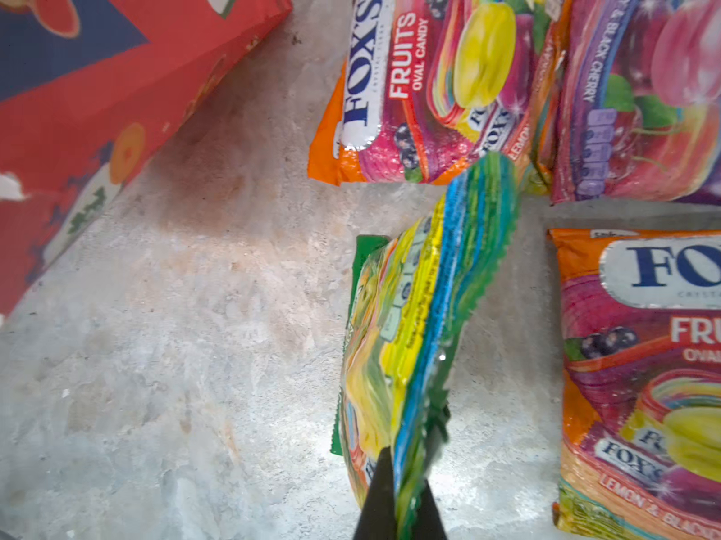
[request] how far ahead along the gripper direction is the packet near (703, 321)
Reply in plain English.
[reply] The fingertips would draw level with the packet near (703, 321) after a forward move of 0.053 m.
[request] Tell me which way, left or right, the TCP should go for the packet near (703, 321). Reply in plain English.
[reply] The packet near (703, 321) lies to the gripper's right.
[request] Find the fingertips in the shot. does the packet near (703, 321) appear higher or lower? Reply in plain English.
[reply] In the shot, the packet near (703, 321) appears higher than the fingertips.
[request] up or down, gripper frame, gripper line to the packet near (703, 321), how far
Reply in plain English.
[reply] From the hand camera's perspective, the packet near (703, 321) is offset from the gripper centerline by 0.015 m up.
